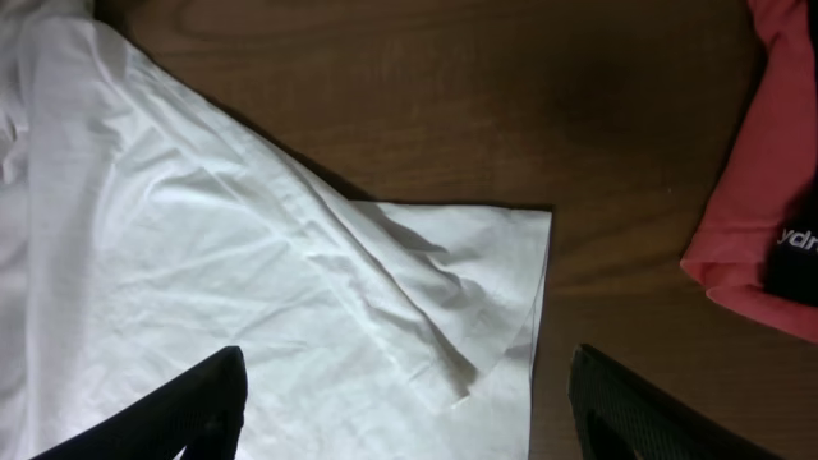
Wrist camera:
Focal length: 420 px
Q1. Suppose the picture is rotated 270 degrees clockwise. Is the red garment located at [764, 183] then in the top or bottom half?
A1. top

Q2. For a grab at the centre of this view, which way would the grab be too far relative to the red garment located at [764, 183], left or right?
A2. left

